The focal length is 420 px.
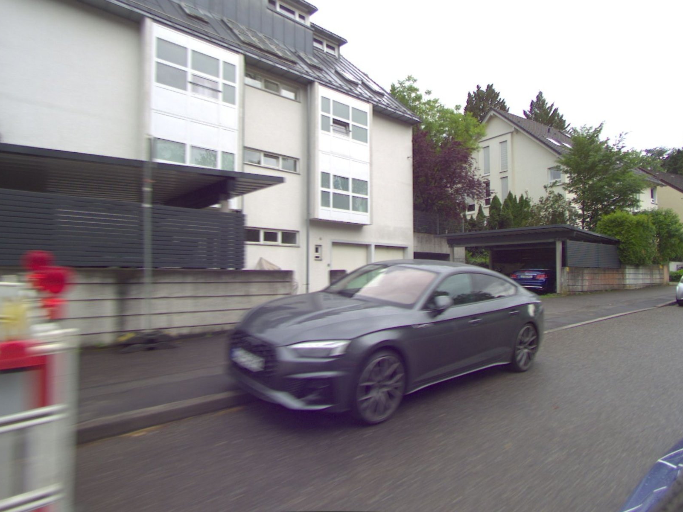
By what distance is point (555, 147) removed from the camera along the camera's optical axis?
96.9ft

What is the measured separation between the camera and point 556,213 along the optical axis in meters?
25.1

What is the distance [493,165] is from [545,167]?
170 inches

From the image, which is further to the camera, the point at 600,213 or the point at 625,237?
the point at 600,213

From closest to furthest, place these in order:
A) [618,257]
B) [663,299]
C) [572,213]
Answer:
[663,299] < [618,257] < [572,213]

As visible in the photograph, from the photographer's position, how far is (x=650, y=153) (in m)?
72.8

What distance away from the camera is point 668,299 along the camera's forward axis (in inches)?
546

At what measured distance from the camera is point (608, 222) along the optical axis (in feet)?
64.1

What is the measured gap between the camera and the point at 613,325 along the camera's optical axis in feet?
30.5

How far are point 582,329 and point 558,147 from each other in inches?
970

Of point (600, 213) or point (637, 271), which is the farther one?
point (600, 213)

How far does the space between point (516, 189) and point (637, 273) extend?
14264mm

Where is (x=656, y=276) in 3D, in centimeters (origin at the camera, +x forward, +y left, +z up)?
(2069, -1597, -94)

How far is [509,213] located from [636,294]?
461 inches

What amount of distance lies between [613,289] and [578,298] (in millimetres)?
4737

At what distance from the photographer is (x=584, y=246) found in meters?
16.9

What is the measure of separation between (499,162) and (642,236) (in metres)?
15.9

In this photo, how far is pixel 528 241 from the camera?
1801cm

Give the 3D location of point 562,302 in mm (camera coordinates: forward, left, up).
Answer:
(13325, -7322, -1412)

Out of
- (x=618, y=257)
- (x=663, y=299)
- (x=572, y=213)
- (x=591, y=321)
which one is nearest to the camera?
(x=591, y=321)

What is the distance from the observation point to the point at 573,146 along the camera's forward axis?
931 inches

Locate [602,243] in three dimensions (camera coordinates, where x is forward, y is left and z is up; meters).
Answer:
(17.97, -11.60, 0.52)

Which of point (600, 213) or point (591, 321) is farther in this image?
point (600, 213)
